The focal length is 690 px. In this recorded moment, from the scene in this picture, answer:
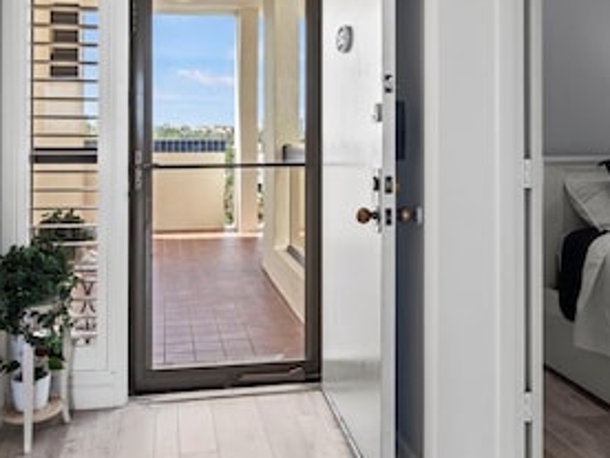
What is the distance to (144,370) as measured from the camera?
10.9 ft

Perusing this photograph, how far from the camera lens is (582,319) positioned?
3351 mm

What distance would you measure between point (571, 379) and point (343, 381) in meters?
1.41

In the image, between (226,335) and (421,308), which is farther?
(226,335)

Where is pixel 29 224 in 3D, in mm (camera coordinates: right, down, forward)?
(-1249, -24, 3050)

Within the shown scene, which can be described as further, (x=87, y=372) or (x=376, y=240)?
(x=87, y=372)

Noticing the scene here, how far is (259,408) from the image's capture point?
3.19 metres

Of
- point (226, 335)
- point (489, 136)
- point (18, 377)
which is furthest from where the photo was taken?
point (226, 335)

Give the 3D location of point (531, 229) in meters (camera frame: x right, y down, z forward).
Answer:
(0.76, -0.01, 2.36)

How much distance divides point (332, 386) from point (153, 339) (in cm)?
92

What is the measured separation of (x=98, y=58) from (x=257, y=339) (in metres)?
1.58

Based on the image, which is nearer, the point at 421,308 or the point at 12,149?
the point at 421,308

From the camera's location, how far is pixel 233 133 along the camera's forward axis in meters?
3.32

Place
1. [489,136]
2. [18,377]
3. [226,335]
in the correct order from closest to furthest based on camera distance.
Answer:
[489,136] → [18,377] → [226,335]

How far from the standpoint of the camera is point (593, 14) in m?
3.89

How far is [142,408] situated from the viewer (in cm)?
318

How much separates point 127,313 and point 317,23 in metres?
1.65

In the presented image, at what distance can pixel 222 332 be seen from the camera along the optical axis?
138 inches

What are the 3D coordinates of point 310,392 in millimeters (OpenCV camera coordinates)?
(18, 777, 3379)

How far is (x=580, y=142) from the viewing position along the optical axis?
12.9 ft

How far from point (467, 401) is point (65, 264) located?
166 centimetres

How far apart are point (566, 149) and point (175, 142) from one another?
2.19 m

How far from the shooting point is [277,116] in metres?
3.33
